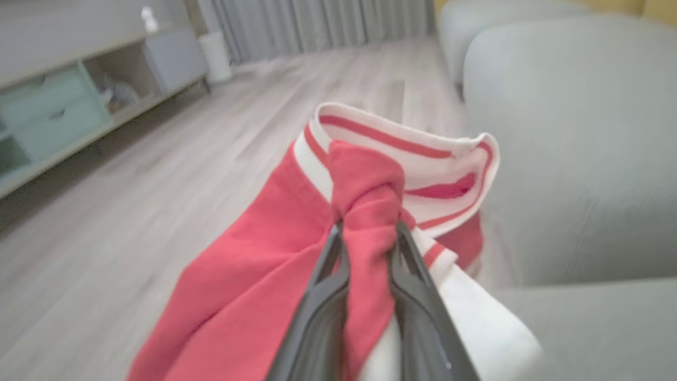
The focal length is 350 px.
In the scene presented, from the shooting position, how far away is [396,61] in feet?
8.16

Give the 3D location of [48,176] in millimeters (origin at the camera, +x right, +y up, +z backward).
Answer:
(-1499, 70, -1878)

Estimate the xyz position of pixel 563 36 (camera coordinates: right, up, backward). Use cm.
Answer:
(60.3, 41.6, -88.2)

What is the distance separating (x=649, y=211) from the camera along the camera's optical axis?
1.193ft

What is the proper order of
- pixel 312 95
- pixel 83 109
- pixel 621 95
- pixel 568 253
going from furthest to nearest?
pixel 312 95 > pixel 83 109 > pixel 621 95 > pixel 568 253

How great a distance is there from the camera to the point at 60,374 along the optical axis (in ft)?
2.52

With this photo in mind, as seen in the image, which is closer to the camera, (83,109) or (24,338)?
(24,338)

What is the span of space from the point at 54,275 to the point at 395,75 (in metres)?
1.91

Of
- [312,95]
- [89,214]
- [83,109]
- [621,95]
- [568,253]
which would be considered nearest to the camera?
[568,253]

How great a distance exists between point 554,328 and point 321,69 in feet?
8.73

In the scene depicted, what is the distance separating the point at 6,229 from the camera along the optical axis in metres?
1.45

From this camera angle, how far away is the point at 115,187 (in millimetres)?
1584

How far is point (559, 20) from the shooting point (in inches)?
41.15

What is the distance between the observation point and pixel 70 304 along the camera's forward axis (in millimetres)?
963

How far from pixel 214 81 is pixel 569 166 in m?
2.98

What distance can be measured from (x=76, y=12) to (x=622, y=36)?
2655mm

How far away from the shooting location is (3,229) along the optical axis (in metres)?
1.46

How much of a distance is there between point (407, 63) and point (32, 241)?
2202 mm

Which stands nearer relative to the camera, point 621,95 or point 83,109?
point 621,95

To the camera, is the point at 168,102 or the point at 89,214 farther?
the point at 168,102

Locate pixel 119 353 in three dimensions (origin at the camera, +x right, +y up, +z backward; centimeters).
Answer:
(-48.7, -36.4, -78.4)

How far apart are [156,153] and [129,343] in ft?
4.12

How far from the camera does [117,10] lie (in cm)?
237.7
